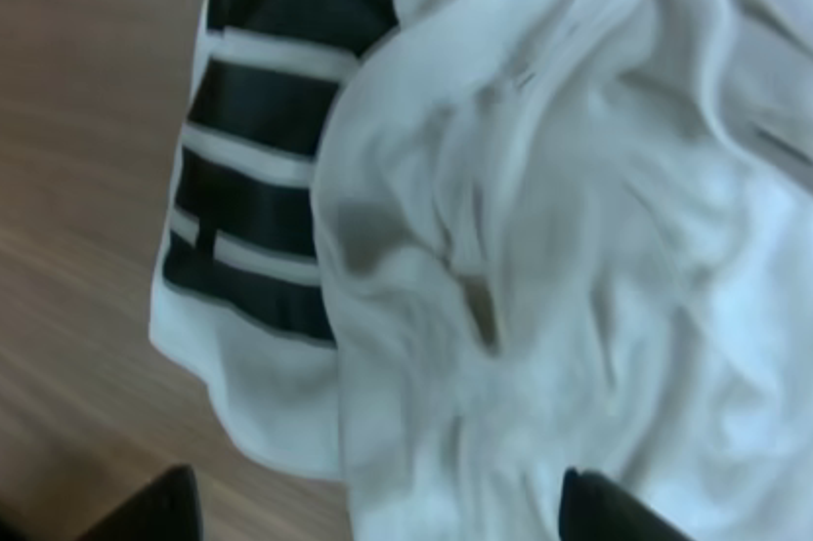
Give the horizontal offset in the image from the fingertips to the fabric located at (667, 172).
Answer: right: 6 cm
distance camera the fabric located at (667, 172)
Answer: roughly 14 cm
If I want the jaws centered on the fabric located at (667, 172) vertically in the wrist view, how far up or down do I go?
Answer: up: 3 cm
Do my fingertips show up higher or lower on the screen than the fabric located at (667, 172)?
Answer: lower
